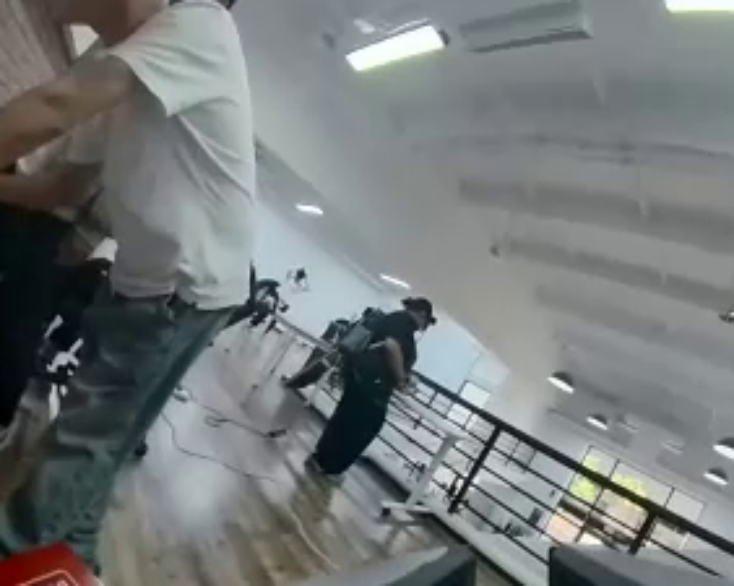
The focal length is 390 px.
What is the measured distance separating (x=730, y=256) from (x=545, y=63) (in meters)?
2.425

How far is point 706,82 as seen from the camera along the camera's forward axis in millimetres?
1856

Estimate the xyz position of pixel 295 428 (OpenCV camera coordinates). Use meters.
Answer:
(-0.681, 1.185, 3.535)

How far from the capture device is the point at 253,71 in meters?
3.838

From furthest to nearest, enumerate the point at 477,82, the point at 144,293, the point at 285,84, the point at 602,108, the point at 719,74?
1. the point at 285,84
2. the point at 477,82
3. the point at 602,108
4. the point at 719,74
5. the point at 144,293

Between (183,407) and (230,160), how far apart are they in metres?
2.288

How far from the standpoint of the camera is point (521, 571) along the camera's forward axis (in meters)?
2.250

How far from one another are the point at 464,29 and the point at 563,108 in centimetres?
120.4

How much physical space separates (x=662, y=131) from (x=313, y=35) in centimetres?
326.6

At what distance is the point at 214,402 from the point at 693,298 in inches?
185.78

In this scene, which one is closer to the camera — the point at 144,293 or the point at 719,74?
the point at 144,293

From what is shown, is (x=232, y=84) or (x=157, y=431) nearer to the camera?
(x=232, y=84)

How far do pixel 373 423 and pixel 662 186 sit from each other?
3206 mm

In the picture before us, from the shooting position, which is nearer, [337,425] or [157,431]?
[157,431]

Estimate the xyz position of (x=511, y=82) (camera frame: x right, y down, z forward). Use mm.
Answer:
(1106, -1852, 3097)

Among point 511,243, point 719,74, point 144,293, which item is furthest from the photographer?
point 511,243

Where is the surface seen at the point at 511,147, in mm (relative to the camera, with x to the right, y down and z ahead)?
(1388, -1547, 3822)

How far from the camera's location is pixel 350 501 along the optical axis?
2.518 meters

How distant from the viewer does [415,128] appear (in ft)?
15.133

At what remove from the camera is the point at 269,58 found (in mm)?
3823

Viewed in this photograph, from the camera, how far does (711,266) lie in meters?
2.886

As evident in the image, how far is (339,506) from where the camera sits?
93.08 inches

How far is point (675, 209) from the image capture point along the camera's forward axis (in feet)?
9.493
